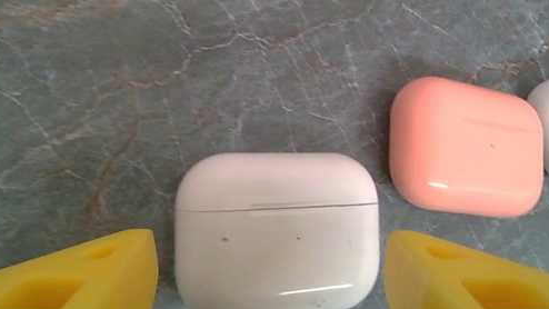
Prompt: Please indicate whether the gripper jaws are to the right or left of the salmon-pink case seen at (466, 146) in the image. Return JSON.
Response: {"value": "left"}

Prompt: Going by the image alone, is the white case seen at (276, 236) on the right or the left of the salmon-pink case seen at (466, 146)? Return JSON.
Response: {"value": "left"}

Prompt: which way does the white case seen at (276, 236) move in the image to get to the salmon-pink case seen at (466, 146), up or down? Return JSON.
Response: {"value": "up"}

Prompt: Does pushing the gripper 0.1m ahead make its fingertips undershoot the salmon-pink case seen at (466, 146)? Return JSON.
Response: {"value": false}

